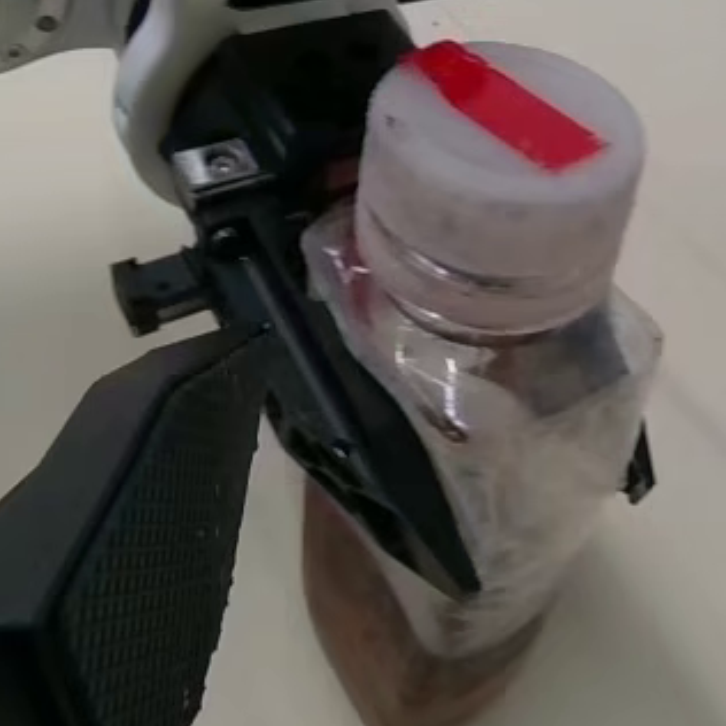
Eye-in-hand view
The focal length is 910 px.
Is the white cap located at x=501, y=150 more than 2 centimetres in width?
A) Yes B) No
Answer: A
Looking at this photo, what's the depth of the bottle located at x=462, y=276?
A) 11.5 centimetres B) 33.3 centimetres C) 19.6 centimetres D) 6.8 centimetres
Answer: A
